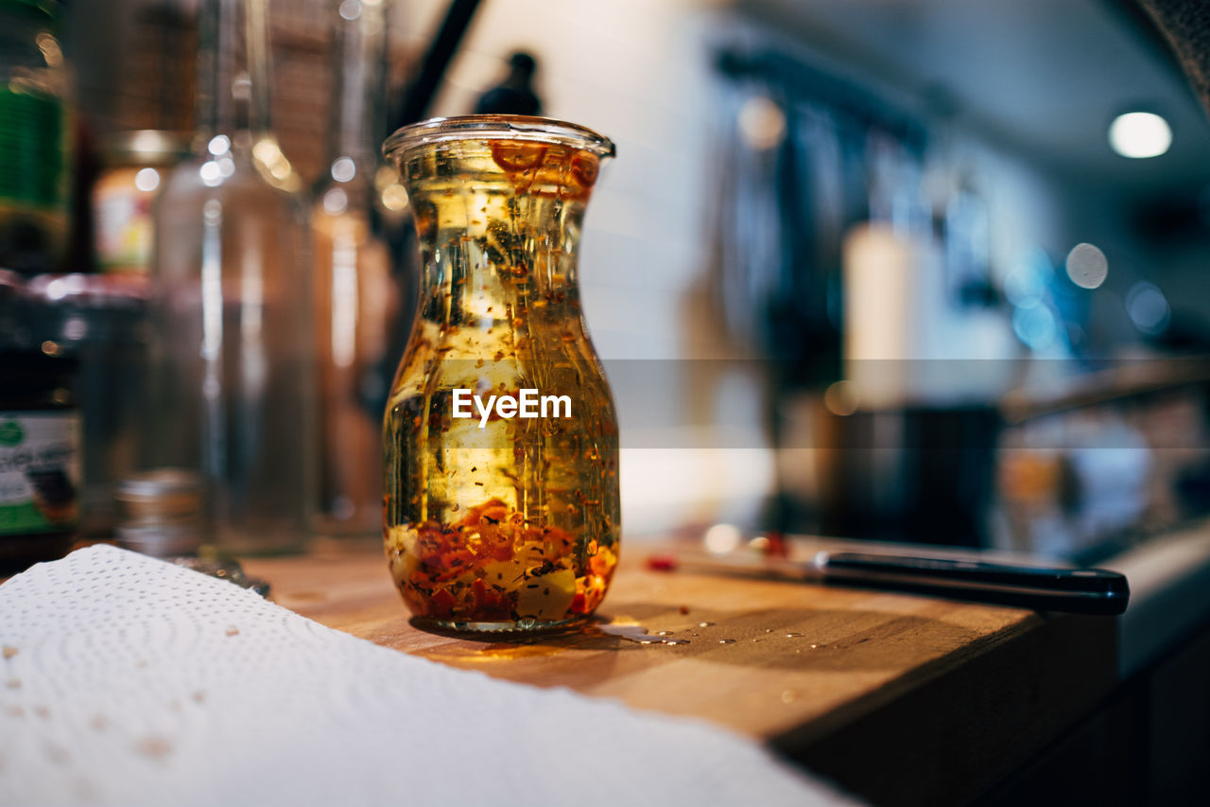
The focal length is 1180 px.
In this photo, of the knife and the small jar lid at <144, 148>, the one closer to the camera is the knife.
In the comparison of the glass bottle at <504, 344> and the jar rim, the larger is the glass bottle.
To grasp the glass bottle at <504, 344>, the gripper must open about 6.1 cm.
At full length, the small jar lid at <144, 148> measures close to 4.4 cm.
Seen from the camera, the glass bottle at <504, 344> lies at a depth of 34.0 cm.
